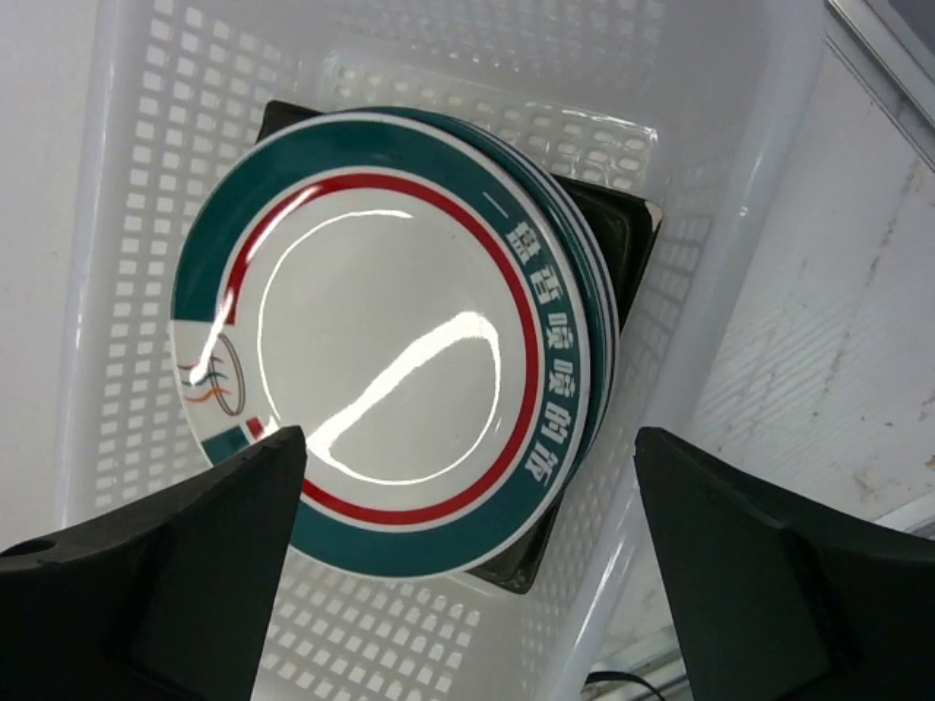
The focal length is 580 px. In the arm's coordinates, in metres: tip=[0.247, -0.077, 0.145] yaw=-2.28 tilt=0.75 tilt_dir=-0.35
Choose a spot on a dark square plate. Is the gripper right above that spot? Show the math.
Dark square plate: pixel (630, 234)
Spot straight below the gripper: (533, 385)
Error right in the picture ≈ 0.034 m
Error up in the picture ≈ 0.059 m
Picture right, in the arm's axes = (cos(yaw), sin(yaw)) = (cos(-2.28), sin(-2.28)) = (-0.651, -0.759)
Picture up, in the arm's axes = (-sin(yaw), cos(yaw)) = (0.759, -0.651)
Move = error right · picture right + error up · picture up = 0.034 · (-0.651, -0.759) + 0.059 · (0.759, -0.651) = (0.023, -0.064) m
New position = tip + move = (0.247, -0.077) + (0.023, -0.064) = (0.270, -0.141) m
Distance to move = √(0.023² + (-0.064)²) = 0.068 m
Lined up (within 0.02 m)? 0.068 ≥ 0.02, so no
